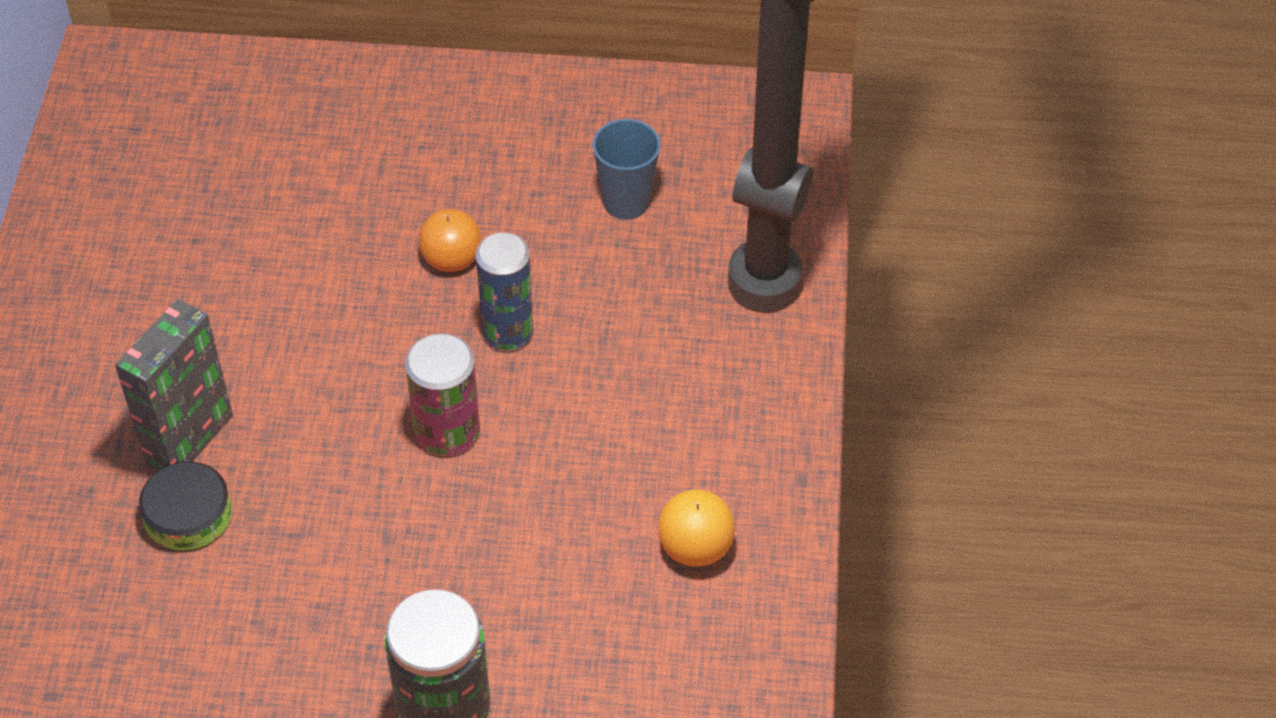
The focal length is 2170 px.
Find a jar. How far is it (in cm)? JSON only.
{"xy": [437, 658], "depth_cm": 186.2}
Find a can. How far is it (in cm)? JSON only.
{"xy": [443, 394], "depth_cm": 206.5}
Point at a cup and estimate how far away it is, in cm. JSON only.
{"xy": [626, 166], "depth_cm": 234.2}
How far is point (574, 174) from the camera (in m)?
2.375
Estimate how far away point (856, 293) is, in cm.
327.3
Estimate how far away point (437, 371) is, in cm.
206.5
